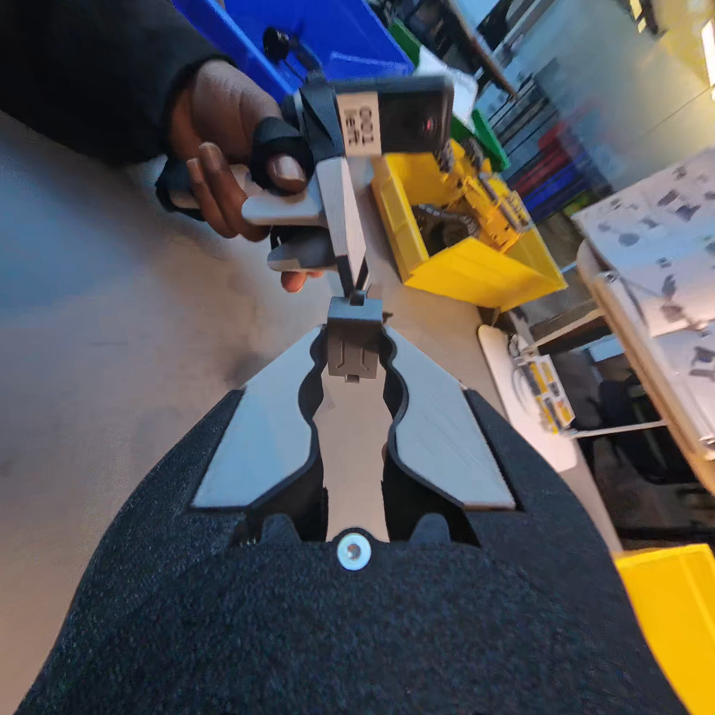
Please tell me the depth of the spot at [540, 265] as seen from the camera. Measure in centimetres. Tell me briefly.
Maybe 50.4 cm.
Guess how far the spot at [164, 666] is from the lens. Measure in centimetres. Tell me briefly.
Estimated at 4.0 cm.
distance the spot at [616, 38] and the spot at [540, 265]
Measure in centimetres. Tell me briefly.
Roughly 558.3 cm in a straight line.
